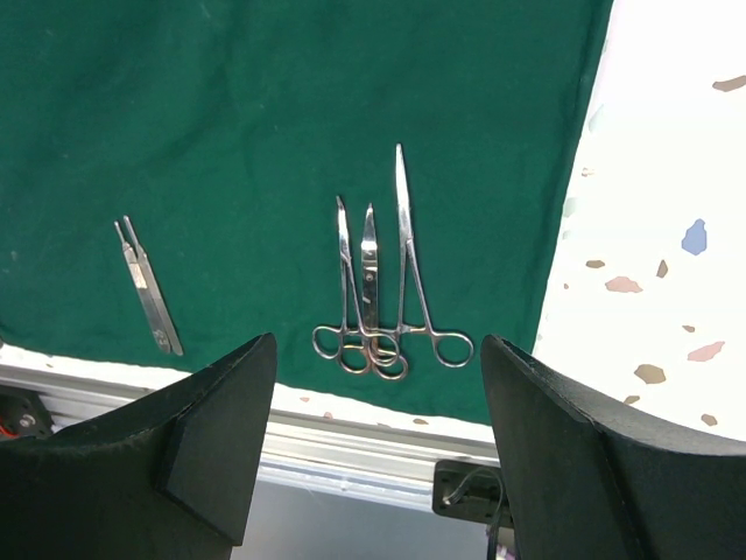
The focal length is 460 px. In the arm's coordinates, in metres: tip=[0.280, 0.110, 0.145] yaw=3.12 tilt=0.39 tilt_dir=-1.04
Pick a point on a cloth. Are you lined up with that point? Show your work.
Cloth: pixel (216, 121)
Spot straight below the gripper: (430, 199)
Error right in the image ≈ -0.124 m
Error up in the image ≈ 0.038 m
Image right, in the arm's axes = (cos(yaw), sin(yaw)) = (cos(3.12), sin(3.12)) = (-1.000, 0.022)
Image up, in the arm's axes = (-sin(yaw), cos(yaw)) = (-0.022, -1.000)
Move = error right × image right + error up × image up = -0.124 × (-1.000, 0.022) + 0.038 × (-0.022, -1.000) = (0.123, -0.041) m
Target = tip + move = (0.280, 0.110) + (0.123, -0.041) = (0.403, 0.069) m
Length of the move = √(0.123² + (-0.041)²) = 0.130 m
Lined up (within 0.02 m)? 0.130 ≥ 0.02, so no
